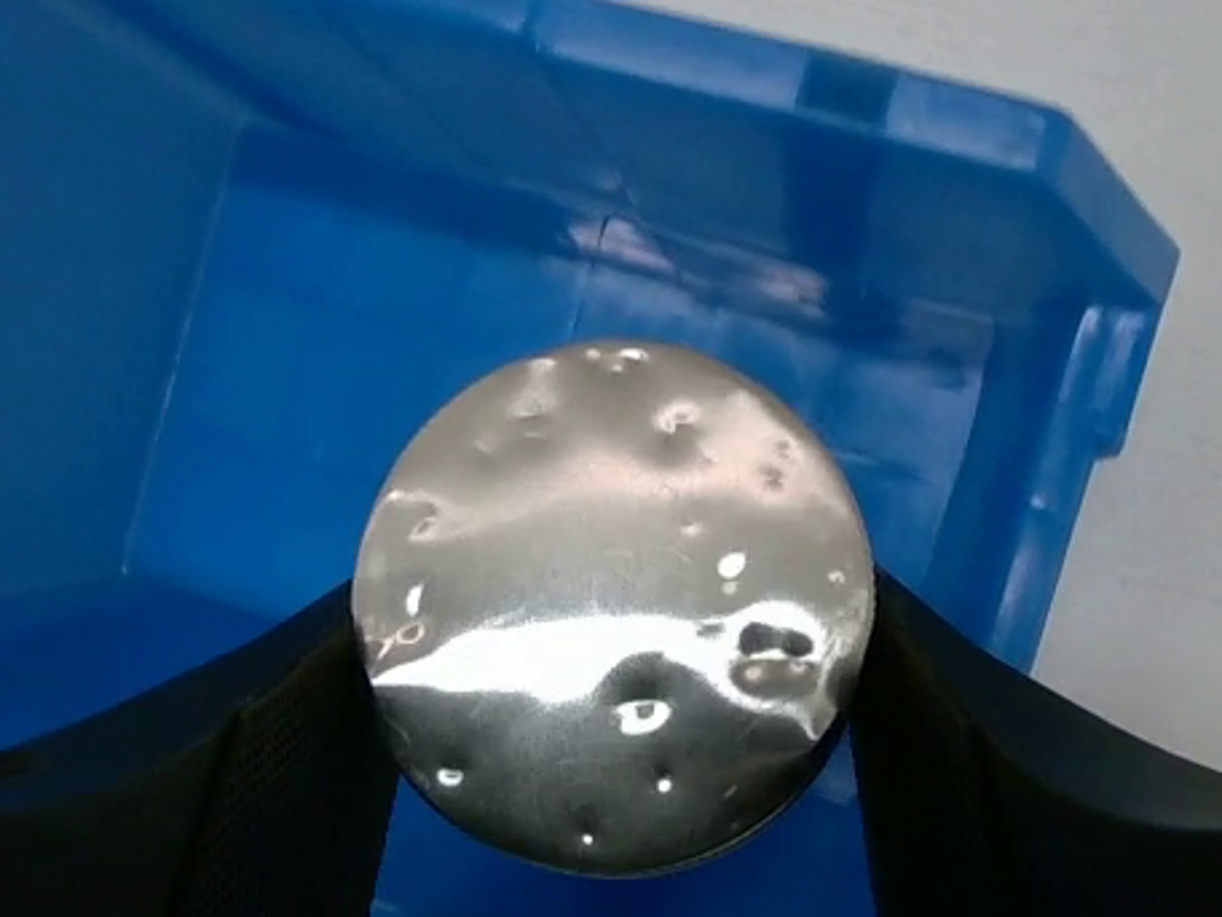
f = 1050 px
Do you know how wide the cylinder at (617, 585) is? -> 5.7 cm
Say the depth of the bin at (73, 344). -> 22.9 cm
Based on this photo, what's the distance between the bin at (73, 344) and the cylinder at (617, 585)? -> 17.6 cm
From this vantage point, how far off is the cylinder at (617, 585)? -> 11.2 cm
